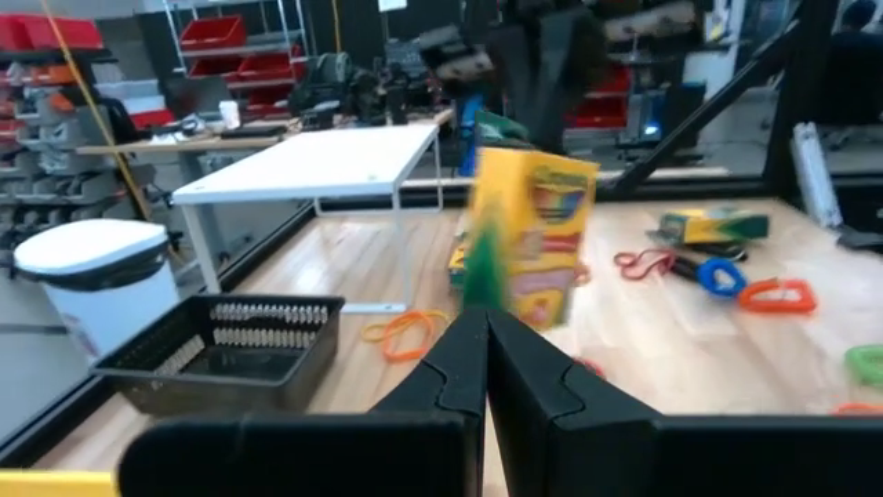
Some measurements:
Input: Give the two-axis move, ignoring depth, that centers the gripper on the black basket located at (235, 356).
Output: 7.9 inches to the left, then 6.7 inches down.
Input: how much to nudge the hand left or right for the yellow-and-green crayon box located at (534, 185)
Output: 1.3 inches to the right.
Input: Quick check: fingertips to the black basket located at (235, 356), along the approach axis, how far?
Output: 9.8 inches.
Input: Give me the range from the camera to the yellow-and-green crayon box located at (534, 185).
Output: 8.5 inches.
